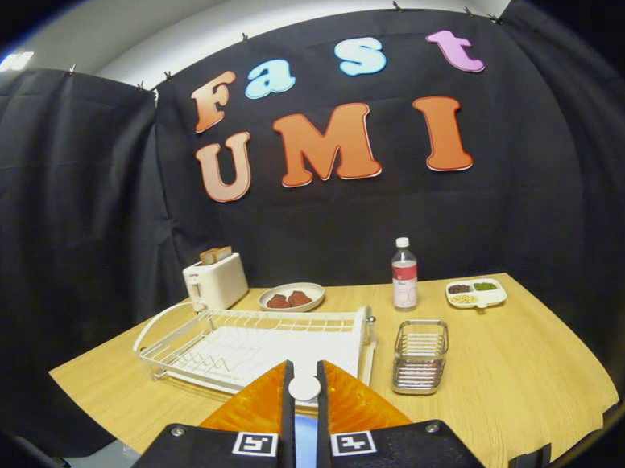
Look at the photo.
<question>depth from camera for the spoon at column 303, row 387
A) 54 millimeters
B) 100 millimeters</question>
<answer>B</answer>
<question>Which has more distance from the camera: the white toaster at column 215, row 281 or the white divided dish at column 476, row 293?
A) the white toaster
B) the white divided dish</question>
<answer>A</answer>
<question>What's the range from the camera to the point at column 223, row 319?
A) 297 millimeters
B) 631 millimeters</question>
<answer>B</answer>
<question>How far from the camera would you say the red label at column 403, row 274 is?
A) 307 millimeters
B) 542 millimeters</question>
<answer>B</answer>
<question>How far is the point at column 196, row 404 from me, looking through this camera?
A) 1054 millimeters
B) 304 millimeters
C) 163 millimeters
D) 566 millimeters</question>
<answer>B</answer>
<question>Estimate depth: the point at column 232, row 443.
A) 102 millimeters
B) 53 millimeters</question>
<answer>B</answer>
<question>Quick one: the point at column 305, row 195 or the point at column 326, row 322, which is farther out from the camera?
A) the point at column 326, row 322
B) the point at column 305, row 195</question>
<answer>B</answer>
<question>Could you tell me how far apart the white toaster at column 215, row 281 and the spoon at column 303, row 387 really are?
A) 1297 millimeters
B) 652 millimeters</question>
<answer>B</answer>
